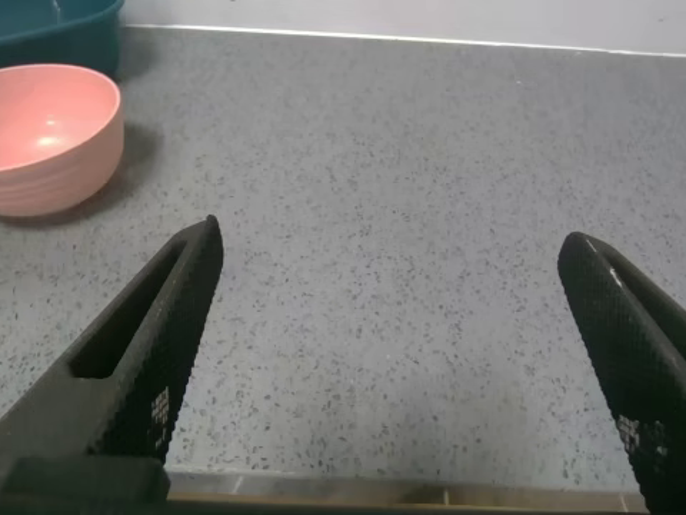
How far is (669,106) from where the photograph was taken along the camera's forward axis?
0.514 metres

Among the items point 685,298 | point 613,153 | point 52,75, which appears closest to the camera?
point 685,298

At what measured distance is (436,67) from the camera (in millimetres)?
564

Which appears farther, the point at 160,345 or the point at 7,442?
the point at 160,345

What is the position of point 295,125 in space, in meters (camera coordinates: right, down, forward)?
(-0.048, -0.132, 0.465)

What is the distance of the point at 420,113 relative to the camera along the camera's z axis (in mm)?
487

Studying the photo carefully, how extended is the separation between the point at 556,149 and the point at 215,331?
0.361 meters

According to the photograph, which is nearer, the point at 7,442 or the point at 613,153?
the point at 7,442

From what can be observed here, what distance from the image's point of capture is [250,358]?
28.2cm

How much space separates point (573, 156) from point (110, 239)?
41.4cm

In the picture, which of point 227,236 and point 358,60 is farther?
point 358,60

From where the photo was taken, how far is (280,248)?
347mm

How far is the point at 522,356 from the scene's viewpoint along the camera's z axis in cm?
28.6

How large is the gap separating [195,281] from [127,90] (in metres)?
0.490

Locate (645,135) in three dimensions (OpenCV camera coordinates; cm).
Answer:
(31.2, -12.6, 47.1)

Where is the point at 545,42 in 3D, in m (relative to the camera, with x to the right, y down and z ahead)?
(0.268, -0.285, 0.609)

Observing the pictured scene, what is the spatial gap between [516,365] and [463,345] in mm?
34

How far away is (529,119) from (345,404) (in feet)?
1.228

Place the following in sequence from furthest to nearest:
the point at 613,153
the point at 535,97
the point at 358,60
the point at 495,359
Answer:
the point at 358,60 > the point at 535,97 > the point at 613,153 > the point at 495,359

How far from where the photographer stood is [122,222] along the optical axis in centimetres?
36.3

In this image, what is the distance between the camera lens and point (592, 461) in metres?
0.242

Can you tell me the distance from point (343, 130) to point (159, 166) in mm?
176

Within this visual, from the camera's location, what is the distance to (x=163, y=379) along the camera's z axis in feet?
0.281
